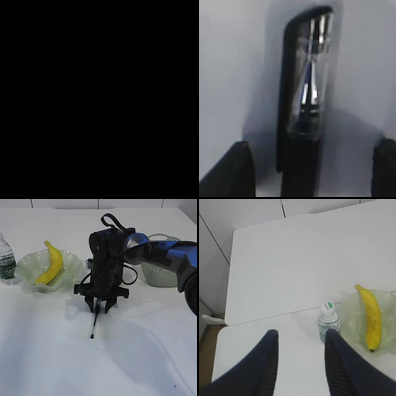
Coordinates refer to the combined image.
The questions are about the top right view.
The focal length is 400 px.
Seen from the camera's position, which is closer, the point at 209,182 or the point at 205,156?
the point at 209,182

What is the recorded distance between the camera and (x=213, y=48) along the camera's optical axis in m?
0.116

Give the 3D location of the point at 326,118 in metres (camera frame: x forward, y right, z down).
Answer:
(0.120, 0.009, 0.006)

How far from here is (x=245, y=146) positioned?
113 mm

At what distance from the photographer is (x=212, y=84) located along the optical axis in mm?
120

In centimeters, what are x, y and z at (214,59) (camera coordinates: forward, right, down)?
(11.8, -2.4, -1.2)

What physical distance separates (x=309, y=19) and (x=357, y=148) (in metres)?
0.043

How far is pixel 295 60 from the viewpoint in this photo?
0.355 feet

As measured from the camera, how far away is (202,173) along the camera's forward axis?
0.431 feet

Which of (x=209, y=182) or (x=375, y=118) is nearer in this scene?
(x=209, y=182)

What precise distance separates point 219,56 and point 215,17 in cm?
1.2

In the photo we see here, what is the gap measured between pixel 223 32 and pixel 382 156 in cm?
5.6

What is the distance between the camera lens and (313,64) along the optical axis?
109 mm

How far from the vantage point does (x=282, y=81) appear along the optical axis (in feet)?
0.367

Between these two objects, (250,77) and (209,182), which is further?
(250,77)

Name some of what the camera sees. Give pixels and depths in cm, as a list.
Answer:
- pen (306, 100): 11.3 cm

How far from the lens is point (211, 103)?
0.402 feet

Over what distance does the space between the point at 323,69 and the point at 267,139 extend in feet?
0.098
